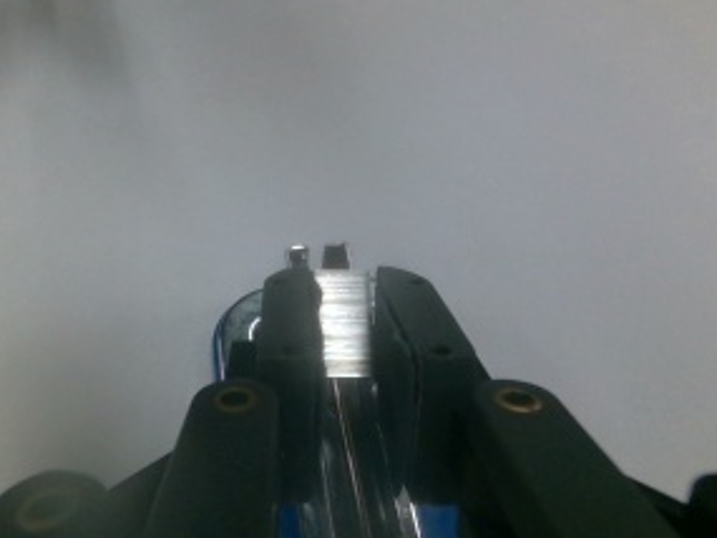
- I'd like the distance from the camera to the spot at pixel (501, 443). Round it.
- 6 cm
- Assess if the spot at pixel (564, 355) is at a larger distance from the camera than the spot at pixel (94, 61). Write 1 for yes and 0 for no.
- 0
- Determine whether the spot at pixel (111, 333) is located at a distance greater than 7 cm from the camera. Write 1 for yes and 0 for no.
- 1
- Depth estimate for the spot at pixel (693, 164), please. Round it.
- 21 cm
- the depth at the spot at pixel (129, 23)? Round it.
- 23 cm
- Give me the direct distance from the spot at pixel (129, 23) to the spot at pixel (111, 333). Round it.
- 15 cm
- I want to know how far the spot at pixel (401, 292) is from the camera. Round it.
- 9 cm
